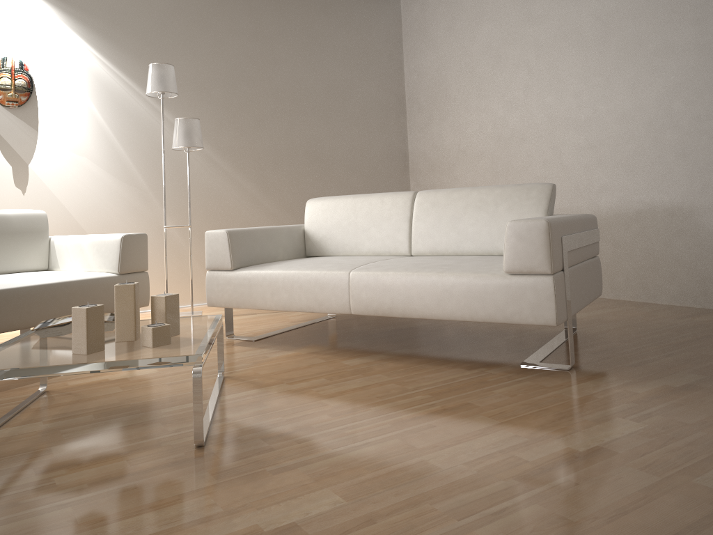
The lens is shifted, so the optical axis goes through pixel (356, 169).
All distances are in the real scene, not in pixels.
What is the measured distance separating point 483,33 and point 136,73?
8.93 feet

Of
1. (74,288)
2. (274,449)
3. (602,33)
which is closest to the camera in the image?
(274,449)

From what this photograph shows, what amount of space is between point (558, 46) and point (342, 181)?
2102 millimetres

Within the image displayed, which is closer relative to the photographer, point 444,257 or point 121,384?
point 121,384

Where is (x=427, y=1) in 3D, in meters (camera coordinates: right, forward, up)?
(0.64, 5.55, 1.53)

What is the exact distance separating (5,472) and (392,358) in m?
1.49

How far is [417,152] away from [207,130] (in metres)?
1.97

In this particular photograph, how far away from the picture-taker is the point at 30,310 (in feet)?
8.88

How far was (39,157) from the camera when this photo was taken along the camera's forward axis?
13.3 feet

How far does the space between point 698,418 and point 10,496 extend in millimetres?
1822

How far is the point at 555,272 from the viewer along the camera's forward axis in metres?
2.25

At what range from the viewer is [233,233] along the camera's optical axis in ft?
10.2

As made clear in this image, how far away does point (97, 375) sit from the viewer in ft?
8.44

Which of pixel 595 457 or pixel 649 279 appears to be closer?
pixel 595 457

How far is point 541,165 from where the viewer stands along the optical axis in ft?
14.6

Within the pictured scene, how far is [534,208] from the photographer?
9.49 feet

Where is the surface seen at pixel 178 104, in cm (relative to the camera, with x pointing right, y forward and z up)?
(-135, 461, 50)

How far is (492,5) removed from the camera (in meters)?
4.87

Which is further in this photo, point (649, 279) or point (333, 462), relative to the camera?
point (649, 279)

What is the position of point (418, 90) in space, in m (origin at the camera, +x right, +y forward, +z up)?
(0.57, 5.66, 0.73)

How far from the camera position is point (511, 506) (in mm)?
1278

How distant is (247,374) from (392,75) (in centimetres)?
379

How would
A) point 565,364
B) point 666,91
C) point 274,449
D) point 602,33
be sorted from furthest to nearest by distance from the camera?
point 602,33 → point 666,91 → point 565,364 → point 274,449
